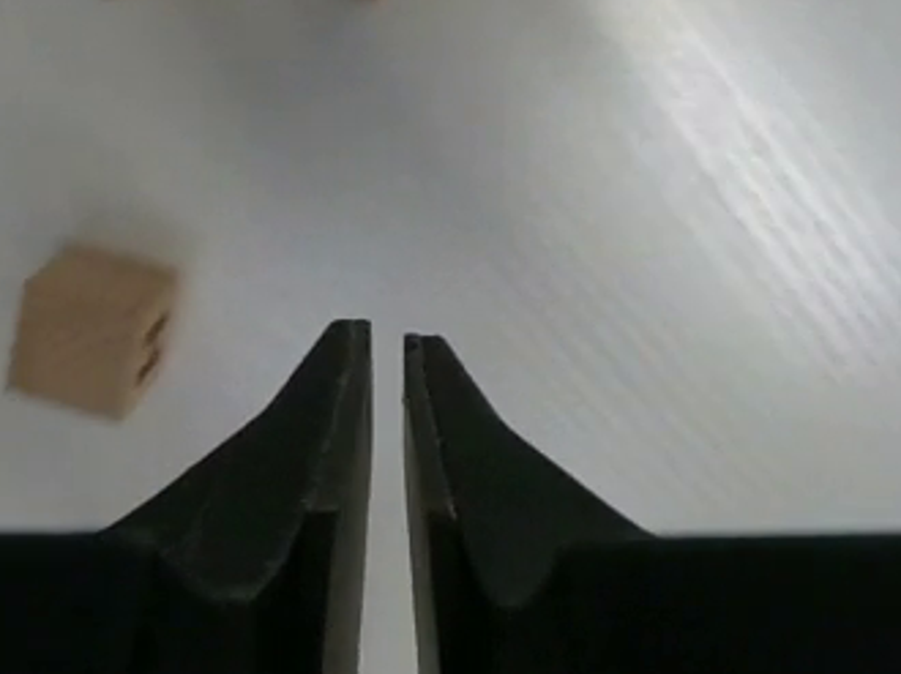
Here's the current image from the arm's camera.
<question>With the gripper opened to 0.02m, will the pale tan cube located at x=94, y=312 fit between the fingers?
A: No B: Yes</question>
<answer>A</answer>
